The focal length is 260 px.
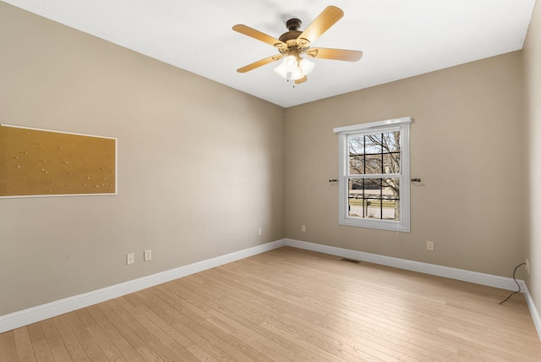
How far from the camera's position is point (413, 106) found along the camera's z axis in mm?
3570

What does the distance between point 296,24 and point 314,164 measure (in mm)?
2600

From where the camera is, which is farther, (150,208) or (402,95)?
(402,95)

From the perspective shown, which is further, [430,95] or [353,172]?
[353,172]

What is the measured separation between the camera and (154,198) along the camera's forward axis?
3086mm

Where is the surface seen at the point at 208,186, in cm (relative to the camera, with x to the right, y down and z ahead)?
(-89, 8, 370)

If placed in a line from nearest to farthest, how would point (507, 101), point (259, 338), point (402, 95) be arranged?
1. point (259, 338)
2. point (507, 101)
3. point (402, 95)

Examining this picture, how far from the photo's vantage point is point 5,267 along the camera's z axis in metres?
2.13

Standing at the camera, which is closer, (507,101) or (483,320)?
(483,320)

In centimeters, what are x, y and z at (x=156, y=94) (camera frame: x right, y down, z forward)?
(-138, -105, 312)

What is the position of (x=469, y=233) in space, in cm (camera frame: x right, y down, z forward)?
(243, 64, 315)

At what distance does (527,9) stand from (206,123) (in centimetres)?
351

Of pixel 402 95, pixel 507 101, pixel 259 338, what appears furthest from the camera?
pixel 402 95

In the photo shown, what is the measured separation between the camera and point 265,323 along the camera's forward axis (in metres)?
2.24

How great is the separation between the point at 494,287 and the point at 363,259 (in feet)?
5.01

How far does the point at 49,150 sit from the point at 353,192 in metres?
3.92

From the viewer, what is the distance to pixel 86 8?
2213 mm

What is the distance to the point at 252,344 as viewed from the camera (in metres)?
1.95

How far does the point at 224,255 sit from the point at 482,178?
11.5 ft

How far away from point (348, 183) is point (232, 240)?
2125mm

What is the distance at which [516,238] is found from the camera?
2873 millimetres

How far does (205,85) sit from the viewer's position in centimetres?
366

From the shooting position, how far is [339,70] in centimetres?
337
